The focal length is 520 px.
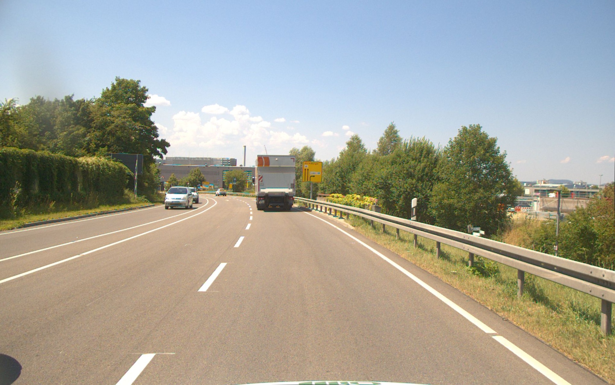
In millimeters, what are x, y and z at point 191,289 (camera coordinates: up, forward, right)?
(-1424, 7710, -1801)

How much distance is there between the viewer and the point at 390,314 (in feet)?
21.0

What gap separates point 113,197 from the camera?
3835 centimetres

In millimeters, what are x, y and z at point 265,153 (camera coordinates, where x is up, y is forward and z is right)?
(2206, 33736, -3075)

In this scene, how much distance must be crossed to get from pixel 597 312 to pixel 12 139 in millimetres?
39550

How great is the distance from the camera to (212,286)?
26.4 feet

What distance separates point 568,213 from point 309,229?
41.8 feet

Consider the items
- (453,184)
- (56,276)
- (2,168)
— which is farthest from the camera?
(453,184)

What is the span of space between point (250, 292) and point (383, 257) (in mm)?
4695

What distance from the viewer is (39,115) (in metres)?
39.0

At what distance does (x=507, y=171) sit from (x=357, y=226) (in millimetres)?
22120

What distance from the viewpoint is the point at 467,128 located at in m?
38.8

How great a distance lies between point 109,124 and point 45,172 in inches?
920

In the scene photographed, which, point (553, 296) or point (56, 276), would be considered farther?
point (56, 276)

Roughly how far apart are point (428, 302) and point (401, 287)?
1.07m

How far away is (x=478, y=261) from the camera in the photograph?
370 inches

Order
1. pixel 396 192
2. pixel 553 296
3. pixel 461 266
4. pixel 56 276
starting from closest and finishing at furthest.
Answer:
1. pixel 553 296
2. pixel 56 276
3. pixel 461 266
4. pixel 396 192

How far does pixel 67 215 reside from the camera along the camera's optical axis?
958 inches

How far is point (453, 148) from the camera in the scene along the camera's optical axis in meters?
38.2

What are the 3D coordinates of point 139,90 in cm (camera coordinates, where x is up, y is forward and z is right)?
(977, 5385, -1801)

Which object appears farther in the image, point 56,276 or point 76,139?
point 76,139

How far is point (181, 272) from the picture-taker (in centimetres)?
930
